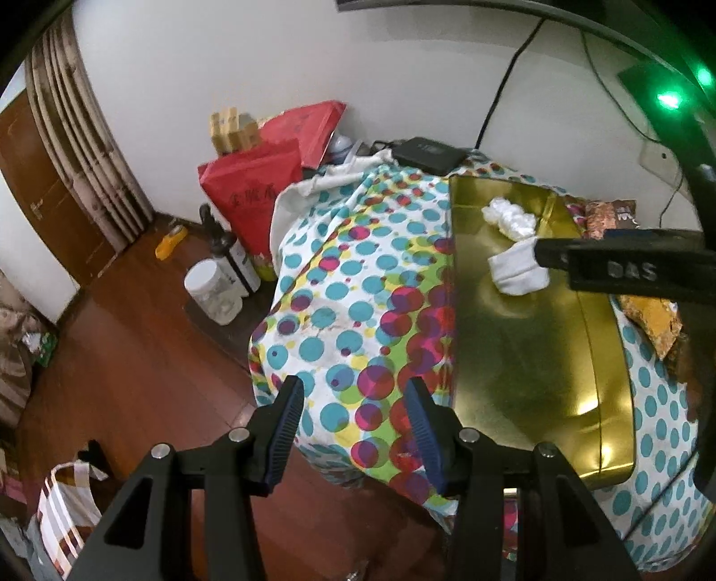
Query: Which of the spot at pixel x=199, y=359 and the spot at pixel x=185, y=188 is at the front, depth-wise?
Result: The spot at pixel x=199, y=359.
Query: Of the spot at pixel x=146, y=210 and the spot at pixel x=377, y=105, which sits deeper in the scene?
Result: The spot at pixel x=146, y=210.
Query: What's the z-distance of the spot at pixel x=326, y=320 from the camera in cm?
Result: 26.7cm.
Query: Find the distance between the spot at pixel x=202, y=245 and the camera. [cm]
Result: 149.2cm.
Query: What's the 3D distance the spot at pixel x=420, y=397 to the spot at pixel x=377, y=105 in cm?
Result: 56.3cm.
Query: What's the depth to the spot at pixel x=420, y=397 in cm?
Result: 9.9cm.
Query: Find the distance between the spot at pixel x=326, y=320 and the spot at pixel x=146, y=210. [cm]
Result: 253.4cm.
